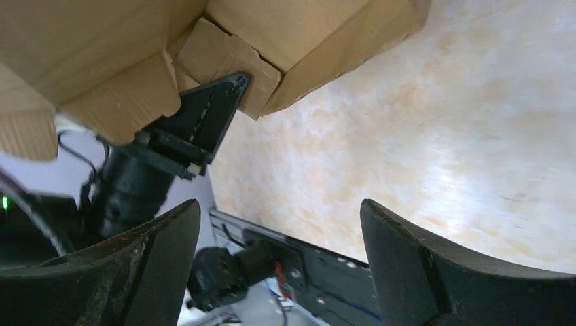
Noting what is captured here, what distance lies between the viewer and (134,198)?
0.789ft

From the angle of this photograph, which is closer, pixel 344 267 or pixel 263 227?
pixel 344 267

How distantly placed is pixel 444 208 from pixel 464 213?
16 millimetres

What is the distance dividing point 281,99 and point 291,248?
0.891 feet

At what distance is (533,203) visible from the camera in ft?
0.63

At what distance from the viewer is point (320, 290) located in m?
0.42

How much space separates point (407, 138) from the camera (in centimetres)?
25.7

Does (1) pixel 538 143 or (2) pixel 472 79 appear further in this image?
(2) pixel 472 79

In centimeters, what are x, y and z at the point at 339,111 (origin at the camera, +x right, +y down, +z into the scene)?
(5.5, -5.8, 31.5)

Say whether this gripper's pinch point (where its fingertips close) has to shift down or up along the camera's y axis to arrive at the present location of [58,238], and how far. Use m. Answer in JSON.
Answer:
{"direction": "down", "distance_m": 0.029}

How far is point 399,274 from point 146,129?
20.7cm

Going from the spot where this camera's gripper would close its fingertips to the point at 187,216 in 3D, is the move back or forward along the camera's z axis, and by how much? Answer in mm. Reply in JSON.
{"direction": "back", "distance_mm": 22}

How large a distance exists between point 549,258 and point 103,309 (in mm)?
251

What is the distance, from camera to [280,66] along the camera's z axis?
0.878ft

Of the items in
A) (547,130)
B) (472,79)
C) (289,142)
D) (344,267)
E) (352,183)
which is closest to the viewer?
(547,130)

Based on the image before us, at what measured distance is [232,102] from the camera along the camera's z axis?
258 millimetres

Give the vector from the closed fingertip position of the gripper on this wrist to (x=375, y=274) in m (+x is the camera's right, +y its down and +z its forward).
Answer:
(0.042, 0.027, -0.023)

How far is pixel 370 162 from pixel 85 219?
0.26m

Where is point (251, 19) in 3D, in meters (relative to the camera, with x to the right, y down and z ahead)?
(-0.029, -0.115, 0.231)

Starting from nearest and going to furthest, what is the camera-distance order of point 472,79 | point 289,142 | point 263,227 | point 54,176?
point 472,79, point 289,142, point 263,227, point 54,176

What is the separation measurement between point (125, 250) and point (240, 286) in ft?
1.29

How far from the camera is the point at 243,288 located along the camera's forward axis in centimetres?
44.7

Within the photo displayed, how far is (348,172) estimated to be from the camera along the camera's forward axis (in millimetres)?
327

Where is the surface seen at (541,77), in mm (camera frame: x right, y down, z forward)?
(152, -53, 174)

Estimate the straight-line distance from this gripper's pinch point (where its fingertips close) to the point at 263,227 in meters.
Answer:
0.41

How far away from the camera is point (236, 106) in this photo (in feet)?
0.85

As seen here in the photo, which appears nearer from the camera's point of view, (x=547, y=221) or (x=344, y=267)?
(x=547, y=221)
